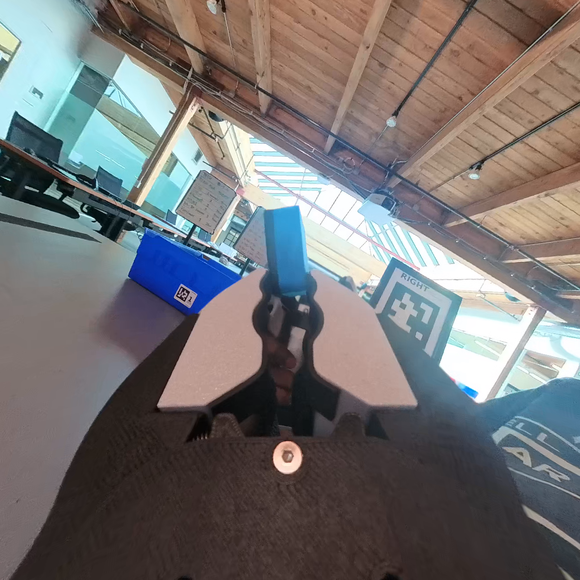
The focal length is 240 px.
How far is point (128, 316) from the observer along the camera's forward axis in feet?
1.07

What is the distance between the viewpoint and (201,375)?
0.07 m

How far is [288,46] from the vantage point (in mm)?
3028

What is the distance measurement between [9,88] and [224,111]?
303.8 centimetres

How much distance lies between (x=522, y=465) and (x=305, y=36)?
157.97 inches

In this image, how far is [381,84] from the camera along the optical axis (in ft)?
9.25

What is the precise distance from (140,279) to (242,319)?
46.9 cm

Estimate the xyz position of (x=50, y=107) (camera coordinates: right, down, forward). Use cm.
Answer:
(-405.4, -308.6, 412.6)

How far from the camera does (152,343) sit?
0.950ft

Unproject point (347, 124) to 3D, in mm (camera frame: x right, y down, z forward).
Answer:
(869, -2497, 3673)

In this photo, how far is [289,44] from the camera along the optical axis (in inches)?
117.90

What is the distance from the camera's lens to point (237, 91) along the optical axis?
4.15 m

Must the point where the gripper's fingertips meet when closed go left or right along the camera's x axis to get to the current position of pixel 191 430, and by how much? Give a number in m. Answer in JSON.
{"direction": "left", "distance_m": 0.023}

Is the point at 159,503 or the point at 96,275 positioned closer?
the point at 159,503

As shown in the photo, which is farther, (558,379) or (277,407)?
(558,379)

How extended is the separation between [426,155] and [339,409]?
12.516 feet

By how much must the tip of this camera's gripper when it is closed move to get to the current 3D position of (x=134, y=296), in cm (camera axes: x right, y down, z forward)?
(-26.1, 2.0, 26.6)

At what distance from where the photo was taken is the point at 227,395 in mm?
65

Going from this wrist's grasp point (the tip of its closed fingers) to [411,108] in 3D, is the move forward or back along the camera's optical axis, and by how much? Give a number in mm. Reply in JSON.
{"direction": "forward", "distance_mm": 2754}

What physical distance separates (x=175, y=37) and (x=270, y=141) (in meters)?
1.72

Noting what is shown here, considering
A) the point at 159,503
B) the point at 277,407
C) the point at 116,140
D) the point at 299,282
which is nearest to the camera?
the point at 159,503

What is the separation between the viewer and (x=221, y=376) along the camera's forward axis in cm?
7.0

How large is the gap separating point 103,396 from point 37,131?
11.049ft

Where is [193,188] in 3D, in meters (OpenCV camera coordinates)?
(-0.591, -0.621, 1.491)

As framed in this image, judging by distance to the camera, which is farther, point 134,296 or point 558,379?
point 134,296

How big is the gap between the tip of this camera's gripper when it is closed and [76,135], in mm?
6139

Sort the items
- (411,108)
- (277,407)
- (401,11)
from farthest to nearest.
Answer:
1. (411,108)
2. (401,11)
3. (277,407)
